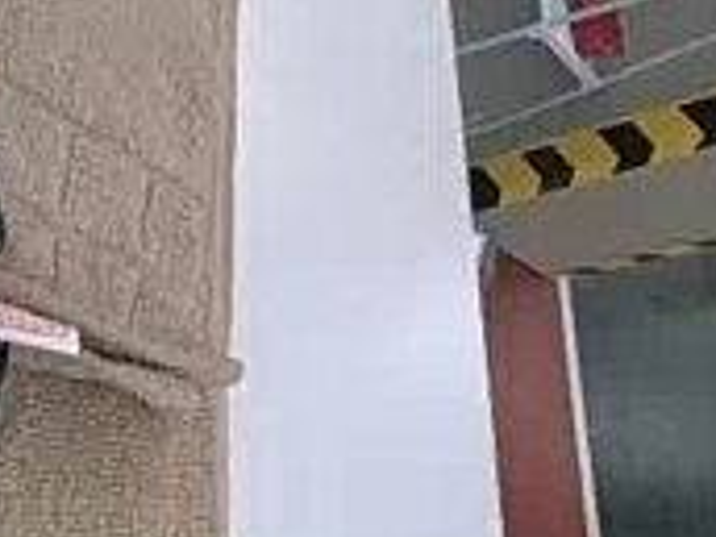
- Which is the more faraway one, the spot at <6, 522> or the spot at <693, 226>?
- the spot at <693, 226>
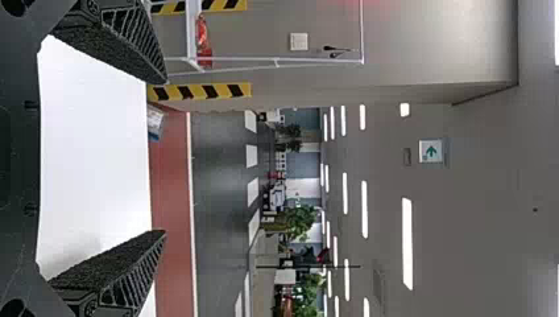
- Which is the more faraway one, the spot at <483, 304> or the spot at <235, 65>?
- the spot at <483, 304>
